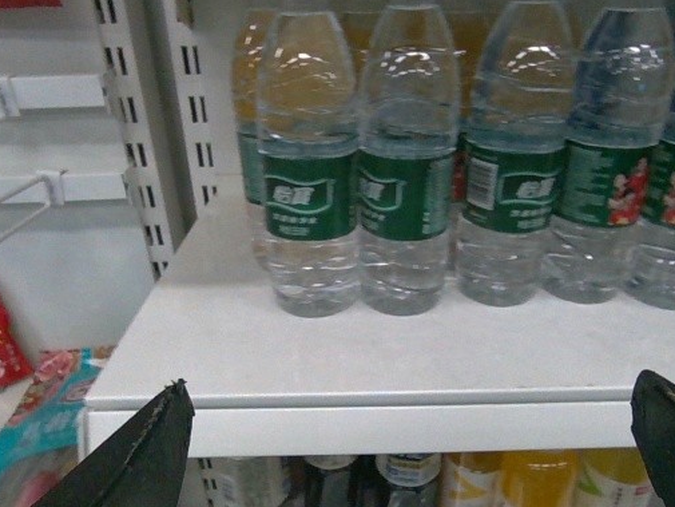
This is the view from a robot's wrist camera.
Point (124,143) sits 59.5 cm from the camera.
From the viewpoint of this photo, point (523,161) is 33.4 cm away.
In this photo, of point (285,427) and point (64,308), the more distant one is point (64,308).
